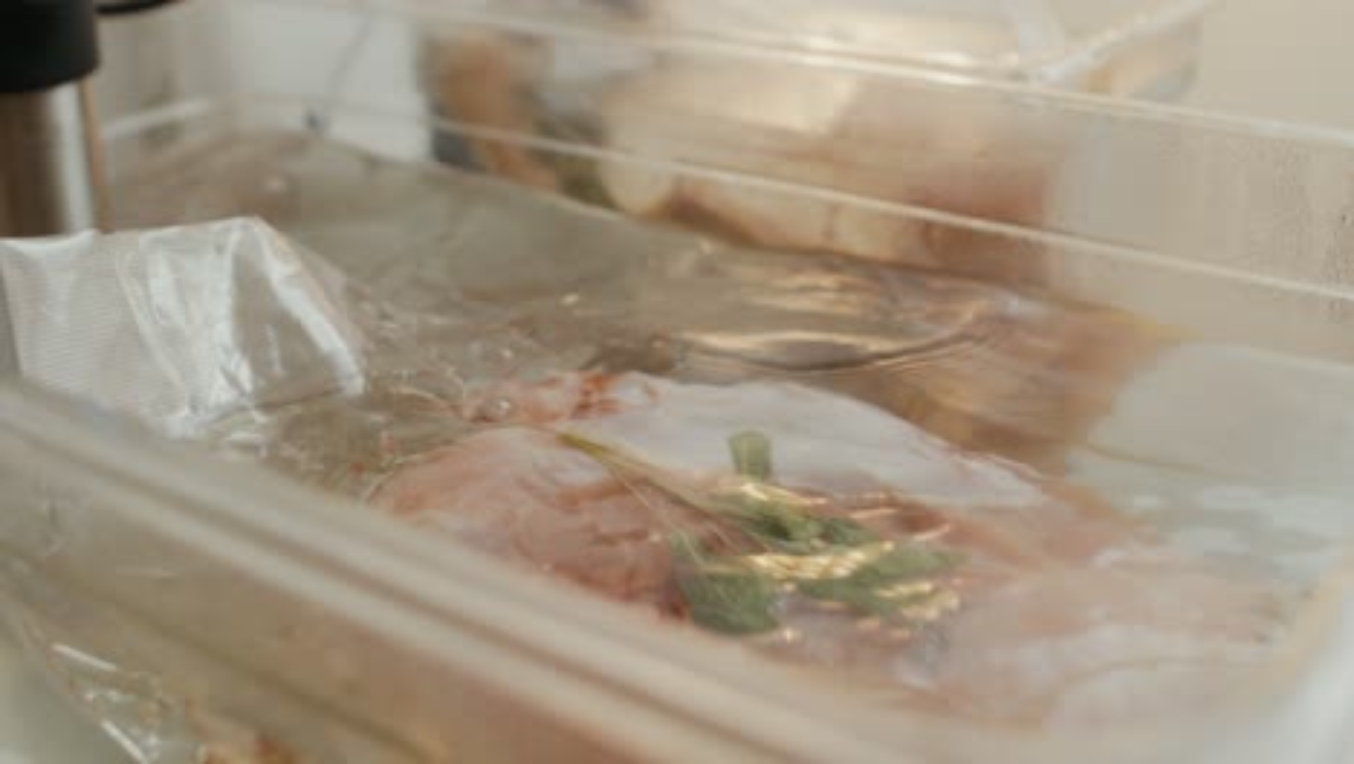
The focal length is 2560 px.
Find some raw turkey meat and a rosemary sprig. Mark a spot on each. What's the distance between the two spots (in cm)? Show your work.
Raw turkey meat: at (878, 487), depth ≈ 64.0 cm
Rosemary sprig: at (785, 545), depth ≈ 60.4 cm
Gap in the image plane ≈ 2.7 cm
Depth gap = 64.0 − 60.4 = 3.6 cm
Distance = √(gap in the image plane² + depth gap²) = √(2.7² + 3.6²) = 4.5 cm
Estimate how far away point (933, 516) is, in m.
0.621
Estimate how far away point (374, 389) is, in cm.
72.9
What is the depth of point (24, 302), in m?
0.676
